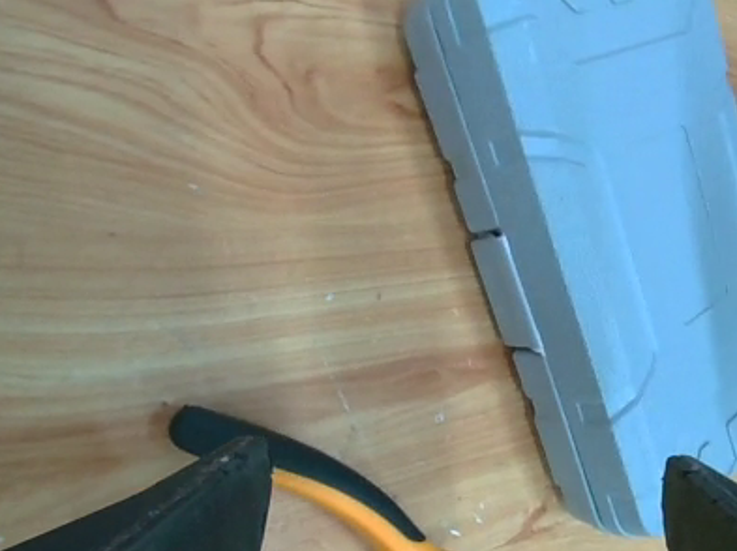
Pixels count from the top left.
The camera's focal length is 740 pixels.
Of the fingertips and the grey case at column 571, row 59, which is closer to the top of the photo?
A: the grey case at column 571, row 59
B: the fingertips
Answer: A
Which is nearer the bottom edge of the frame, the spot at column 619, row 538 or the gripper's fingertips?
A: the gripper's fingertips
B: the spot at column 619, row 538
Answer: B
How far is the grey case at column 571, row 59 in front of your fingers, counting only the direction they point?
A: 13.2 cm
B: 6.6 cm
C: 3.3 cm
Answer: A
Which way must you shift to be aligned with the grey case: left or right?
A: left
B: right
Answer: B
